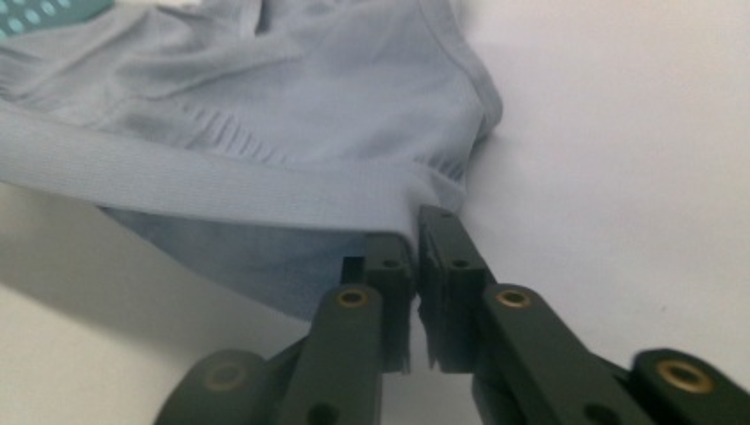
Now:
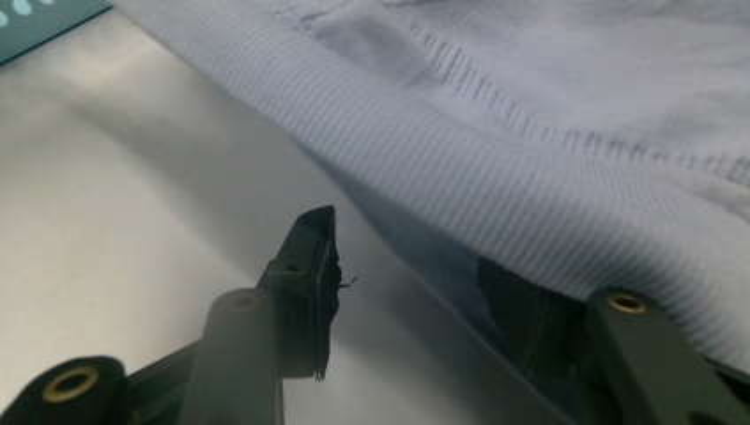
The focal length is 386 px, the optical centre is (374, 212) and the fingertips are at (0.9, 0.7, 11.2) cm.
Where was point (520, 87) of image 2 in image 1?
[279, 137]
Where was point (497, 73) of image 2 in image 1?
[262, 128]
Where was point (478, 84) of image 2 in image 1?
[245, 140]
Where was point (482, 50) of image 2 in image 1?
[250, 112]
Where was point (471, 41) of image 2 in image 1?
[241, 107]
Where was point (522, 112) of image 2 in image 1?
[279, 155]
